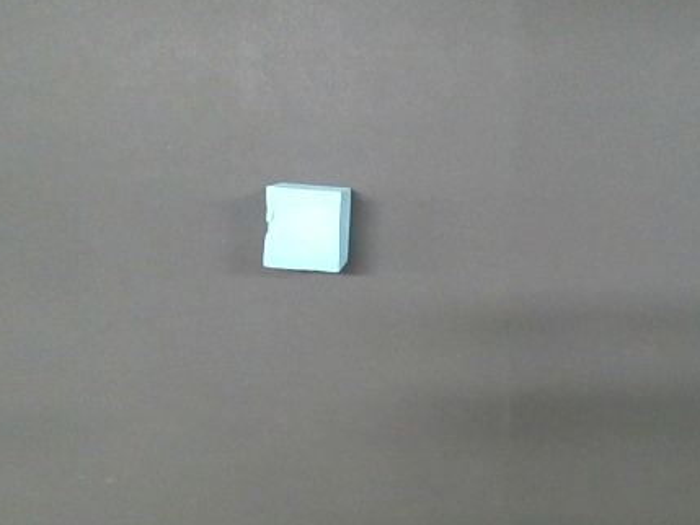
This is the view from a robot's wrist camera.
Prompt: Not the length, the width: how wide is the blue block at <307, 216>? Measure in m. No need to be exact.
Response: 0.06 metres.

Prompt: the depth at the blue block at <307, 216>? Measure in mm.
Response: 479 millimetres.

